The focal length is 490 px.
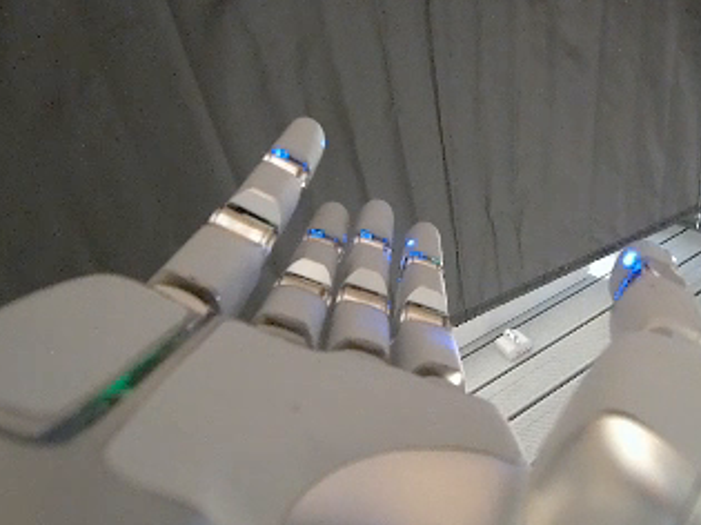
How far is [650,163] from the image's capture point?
112.2cm

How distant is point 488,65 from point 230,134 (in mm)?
476

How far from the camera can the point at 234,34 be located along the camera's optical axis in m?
0.741

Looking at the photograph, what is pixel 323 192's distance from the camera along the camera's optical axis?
89.9 centimetres

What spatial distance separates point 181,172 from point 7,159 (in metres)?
0.198

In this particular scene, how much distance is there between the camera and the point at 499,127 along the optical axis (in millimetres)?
958

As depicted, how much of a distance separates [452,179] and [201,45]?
490 mm

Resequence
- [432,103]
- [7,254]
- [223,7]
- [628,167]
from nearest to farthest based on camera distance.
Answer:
1. [223,7]
2. [7,254]
3. [432,103]
4. [628,167]

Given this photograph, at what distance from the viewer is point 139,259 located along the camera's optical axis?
85.9 cm

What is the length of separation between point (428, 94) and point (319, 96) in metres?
0.201

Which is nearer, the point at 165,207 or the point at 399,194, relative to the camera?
the point at 165,207

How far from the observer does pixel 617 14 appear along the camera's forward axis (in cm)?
91.8

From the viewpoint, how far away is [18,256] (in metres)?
0.808

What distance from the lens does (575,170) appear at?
3.481 ft

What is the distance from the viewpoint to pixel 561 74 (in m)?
0.945

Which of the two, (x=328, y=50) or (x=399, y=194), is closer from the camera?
(x=328, y=50)

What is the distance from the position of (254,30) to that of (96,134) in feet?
0.829

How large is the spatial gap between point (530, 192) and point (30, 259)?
88.9cm

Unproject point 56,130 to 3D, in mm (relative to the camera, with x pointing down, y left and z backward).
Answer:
(-166, 376, -742)

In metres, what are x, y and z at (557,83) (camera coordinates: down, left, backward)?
(-0.348, -0.434, -0.951)

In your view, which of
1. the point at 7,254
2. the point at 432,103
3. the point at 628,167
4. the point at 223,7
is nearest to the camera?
the point at 223,7

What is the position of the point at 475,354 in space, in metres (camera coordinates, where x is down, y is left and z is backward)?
(0.377, -0.561, -2.139)
